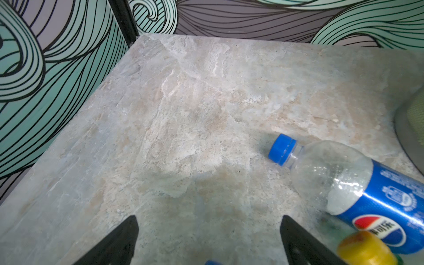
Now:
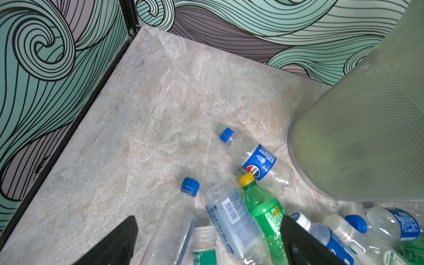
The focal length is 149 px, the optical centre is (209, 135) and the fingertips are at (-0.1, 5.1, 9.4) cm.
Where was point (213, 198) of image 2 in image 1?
out of view
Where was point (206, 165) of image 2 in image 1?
[249, 215]
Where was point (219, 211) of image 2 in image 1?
out of view
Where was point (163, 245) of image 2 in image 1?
out of view
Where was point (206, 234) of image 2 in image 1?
out of view
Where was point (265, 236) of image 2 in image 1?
out of view
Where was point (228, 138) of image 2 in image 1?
[288, 156]
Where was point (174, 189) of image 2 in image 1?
out of view
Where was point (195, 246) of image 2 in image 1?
out of view
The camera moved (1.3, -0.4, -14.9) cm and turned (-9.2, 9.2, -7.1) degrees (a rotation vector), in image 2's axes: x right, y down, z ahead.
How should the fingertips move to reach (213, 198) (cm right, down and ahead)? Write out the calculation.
Same point in image 1: out of view, so can't triangulate
Depth by eye ≈ 24.2 cm
Right of the camera ≈ 0.8 cm
Down from the camera ≈ 9.5 cm
Offset = (right, down, depth) - fingertips = (0.8, 9.5, 24.2) - (-0.1, 5.1, 9.4) = (0.9, 4.4, 14.8) cm
If I closed now, would that point be between the fingertips? no
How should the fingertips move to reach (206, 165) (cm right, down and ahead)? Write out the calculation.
Same point in image 1: (249, 215)
Lens distortion: small
Corrected for the turn = (249, 215) rotated by (9.2, -9.2, 7.1) degrees = (215, 187)
Shift in y = 187 - 165 = 22 px
Pixels from centre = 187 - 135 = 52 px
Depth = (focal length × move down - pixels from centre × move ahead) / shift = (149 × (-0.4) - 52 × (-14.9)) / 22 = (-59.6 - (-774.8)) / 22 = 715.2 / 22 = 32.5 cm
Right of the camera ≈ -0.6 cm
Down from the camera ≈ 5.9 cm
Offset = (right, down, depth) - fingertips = (-0.6, 5.9, 32.5) - (-0.1, 5.1, 9.4) = (-0.5, 0.8, 23.1) cm
If I closed now, would that point be between the fingertips? no
